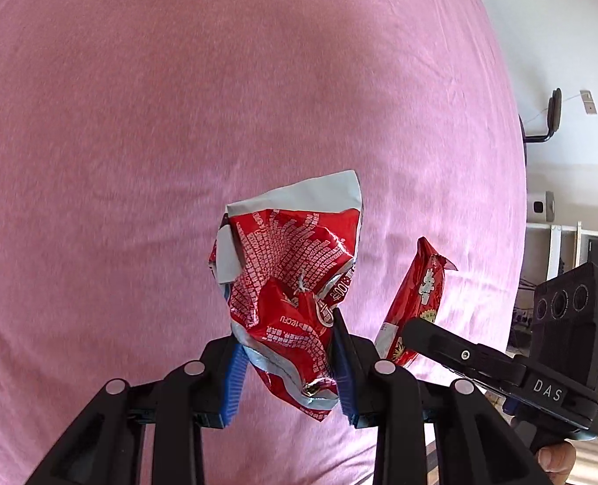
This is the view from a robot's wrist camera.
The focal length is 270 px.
**Question:** Which is further into the scene, the point at (391, 270) or the point at (325, 323)?
**Answer:** The point at (391, 270) lies farther out.

**Question:** How far is the point at (288, 465) from where the picture was taken? A rough figure will do.
**Answer:** The point at (288, 465) sits about 188mm away.

**Question:** Depth reading at the point at (401, 157)? A rough figure will do.
**Answer:** 232mm, roughly.

**Question:** From the camera's point of view, which is nearer: the point at (127, 208) or the point at (339, 216)?
**Answer:** That would be the point at (339, 216).

**Question:** Could you estimate how far the point at (242, 38) is from the camera? A rough figure will do.
**Answer:** I'd say 149mm.

**Question:** Estimate the true distance between the point at (127, 208) and the point at (242, 38). A rough figure will do.
**Answer:** Somewhere around 141mm.

**Question:** dist the point at (339, 216) to the point at (325, 323)? A rough figure will do.
**Answer:** Roughly 38mm in a straight line.

